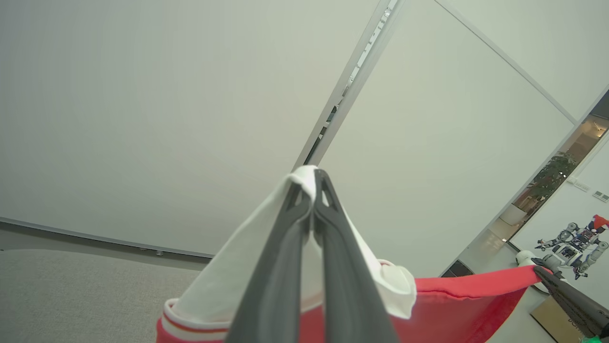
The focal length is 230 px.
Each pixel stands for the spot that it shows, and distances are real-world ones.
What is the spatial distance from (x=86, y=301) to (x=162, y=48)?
58.7 cm

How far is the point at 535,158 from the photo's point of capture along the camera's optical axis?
107.4 cm

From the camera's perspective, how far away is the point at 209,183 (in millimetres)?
805

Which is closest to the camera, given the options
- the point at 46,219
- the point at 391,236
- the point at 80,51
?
the point at 80,51

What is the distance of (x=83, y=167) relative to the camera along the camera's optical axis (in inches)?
26.89

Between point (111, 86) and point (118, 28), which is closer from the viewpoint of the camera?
point (118, 28)

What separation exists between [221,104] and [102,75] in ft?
1.008

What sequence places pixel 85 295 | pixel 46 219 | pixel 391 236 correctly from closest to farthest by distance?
pixel 85 295
pixel 46 219
pixel 391 236

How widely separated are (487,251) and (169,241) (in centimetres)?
363.5

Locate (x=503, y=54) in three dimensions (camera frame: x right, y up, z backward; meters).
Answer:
(0.729, 0.402, -0.817)

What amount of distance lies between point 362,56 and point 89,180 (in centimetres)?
94.4

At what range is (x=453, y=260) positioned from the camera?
123.8 centimetres

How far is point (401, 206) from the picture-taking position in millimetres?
1035

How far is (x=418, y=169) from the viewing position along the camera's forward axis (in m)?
0.962

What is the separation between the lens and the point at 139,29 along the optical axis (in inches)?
22.30

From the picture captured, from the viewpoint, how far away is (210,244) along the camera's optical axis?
92.9 centimetres

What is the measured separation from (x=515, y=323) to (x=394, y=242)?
156.2cm

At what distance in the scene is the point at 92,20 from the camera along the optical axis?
533mm

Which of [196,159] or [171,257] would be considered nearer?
[196,159]

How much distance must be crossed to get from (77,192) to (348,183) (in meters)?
0.928

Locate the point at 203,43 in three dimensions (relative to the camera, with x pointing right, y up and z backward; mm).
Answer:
(-270, 325, -616)

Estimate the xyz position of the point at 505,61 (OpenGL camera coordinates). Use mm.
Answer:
(747, 379, -828)

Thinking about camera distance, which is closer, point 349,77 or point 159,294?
point 159,294
